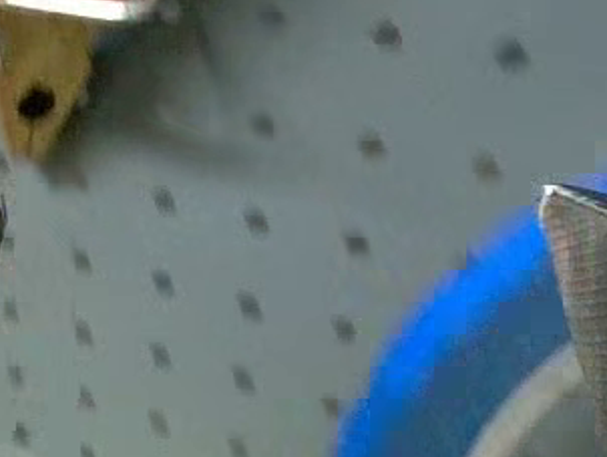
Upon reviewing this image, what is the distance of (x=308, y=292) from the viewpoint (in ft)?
0.714

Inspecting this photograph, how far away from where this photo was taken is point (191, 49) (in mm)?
188

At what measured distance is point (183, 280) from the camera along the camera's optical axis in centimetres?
22.7

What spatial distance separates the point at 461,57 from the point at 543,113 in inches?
0.86

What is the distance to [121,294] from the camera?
236 millimetres

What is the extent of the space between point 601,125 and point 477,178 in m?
0.028

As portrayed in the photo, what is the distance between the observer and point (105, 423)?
0.890 ft

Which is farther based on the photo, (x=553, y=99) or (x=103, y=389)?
(x=103, y=389)

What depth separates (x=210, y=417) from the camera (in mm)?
254

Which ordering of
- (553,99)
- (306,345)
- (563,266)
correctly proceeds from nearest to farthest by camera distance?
(563,266) < (553,99) < (306,345)

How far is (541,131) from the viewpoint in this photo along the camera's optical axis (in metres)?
0.181

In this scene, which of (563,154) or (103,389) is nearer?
(563,154)

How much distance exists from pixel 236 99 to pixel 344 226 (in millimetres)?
42

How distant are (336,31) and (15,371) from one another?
171mm

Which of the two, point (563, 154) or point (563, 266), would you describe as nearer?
point (563, 266)

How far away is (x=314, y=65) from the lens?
7.23 inches

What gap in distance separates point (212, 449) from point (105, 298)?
63 mm

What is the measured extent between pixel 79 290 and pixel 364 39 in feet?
0.397

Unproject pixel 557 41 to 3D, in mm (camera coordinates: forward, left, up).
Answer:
(171, -53, 40)

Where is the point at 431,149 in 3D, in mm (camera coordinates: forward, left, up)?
(188, -29, 19)

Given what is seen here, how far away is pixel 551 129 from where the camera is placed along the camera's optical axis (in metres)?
0.180

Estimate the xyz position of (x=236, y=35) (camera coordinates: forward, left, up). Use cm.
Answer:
(18.4, 1.6, 4.6)

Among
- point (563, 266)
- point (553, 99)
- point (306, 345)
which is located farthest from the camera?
point (306, 345)
